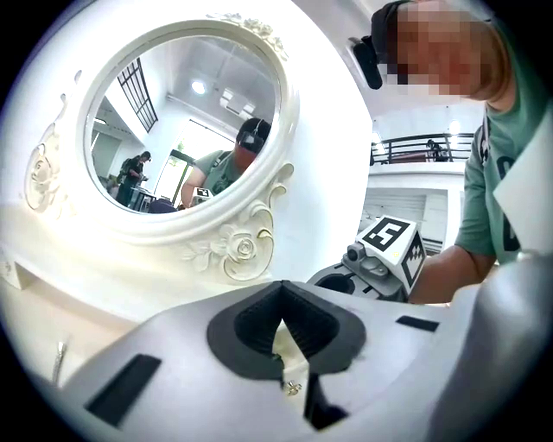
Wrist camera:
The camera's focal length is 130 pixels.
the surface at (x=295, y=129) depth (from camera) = 31.5 cm
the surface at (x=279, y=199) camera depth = 33.8 cm
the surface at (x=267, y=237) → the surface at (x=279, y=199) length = 10.4 cm
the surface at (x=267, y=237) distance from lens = 30.6 cm
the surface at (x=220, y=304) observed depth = 6.3 cm
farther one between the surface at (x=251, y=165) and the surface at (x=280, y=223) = the surface at (x=280, y=223)
